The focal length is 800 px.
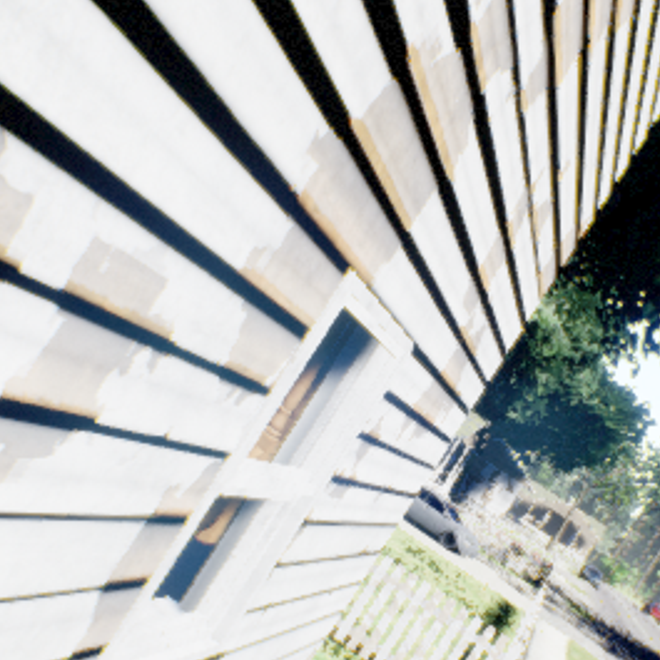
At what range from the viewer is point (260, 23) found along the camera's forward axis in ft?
5.42

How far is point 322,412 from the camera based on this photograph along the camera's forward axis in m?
3.55

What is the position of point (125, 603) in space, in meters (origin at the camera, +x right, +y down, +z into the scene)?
(-0.61, 0.84, 2.45)

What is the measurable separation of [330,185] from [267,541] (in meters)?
1.77

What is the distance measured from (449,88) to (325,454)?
63.0 inches

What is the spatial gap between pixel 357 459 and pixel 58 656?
1740 millimetres

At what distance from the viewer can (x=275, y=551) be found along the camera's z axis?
342 centimetres

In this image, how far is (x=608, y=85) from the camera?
403cm

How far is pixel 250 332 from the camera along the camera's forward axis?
2.24 meters

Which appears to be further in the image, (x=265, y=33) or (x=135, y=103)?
(x=265, y=33)

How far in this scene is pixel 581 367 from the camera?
55422 millimetres

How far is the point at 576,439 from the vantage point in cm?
5610

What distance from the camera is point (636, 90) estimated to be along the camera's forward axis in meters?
4.60

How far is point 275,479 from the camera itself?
2949mm

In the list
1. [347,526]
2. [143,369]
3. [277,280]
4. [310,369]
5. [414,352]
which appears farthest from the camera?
[347,526]

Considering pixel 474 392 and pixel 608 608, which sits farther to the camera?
pixel 608 608

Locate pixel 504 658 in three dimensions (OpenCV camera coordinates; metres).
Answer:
(2.46, 4.66, 10.54)

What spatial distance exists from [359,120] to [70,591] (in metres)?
1.43

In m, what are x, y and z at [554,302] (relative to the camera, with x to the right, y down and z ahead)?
(15.60, -1.76, 53.90)

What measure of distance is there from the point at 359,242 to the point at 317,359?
0.93 metres

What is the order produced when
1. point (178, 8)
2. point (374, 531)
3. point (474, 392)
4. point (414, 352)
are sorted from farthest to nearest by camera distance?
point (474, 392), point (374, 531), point (414, 352), point (178, 8)

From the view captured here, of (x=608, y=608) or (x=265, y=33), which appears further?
(x=608, y=608)

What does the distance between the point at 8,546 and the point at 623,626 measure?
167 ft
